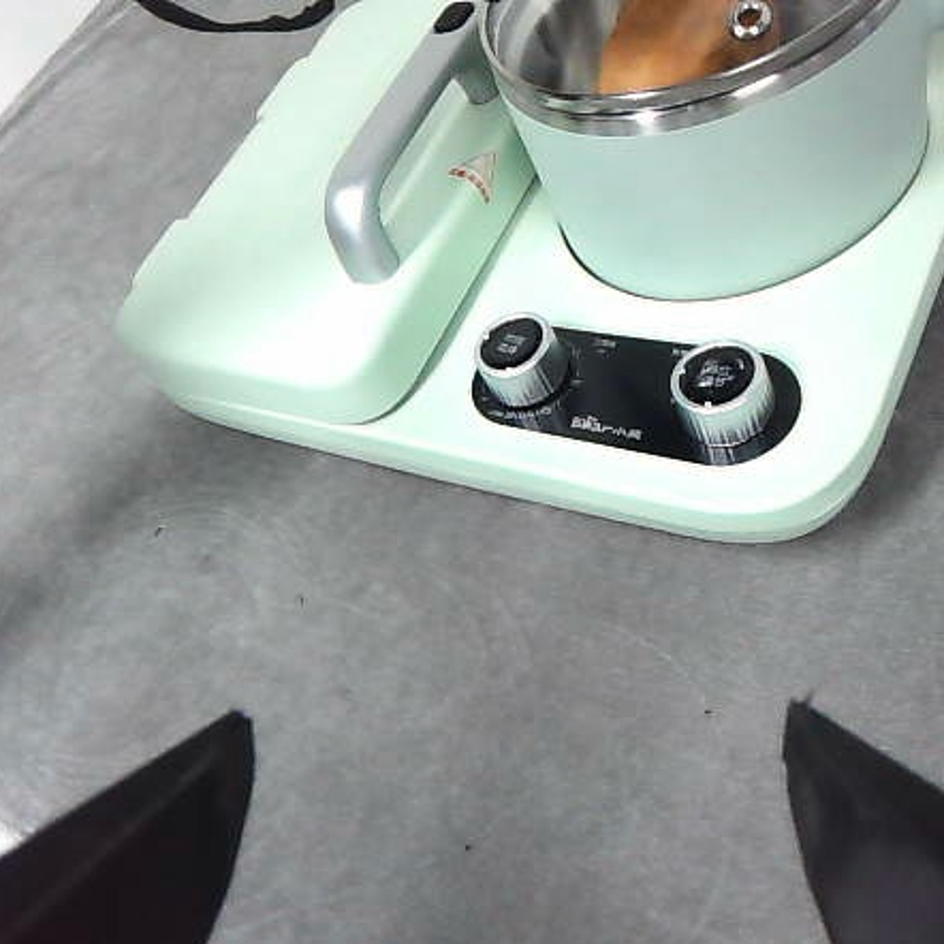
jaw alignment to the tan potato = right by 2 in; up by 4 in
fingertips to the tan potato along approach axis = 11 in
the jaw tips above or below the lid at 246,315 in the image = below
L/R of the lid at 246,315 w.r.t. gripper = left
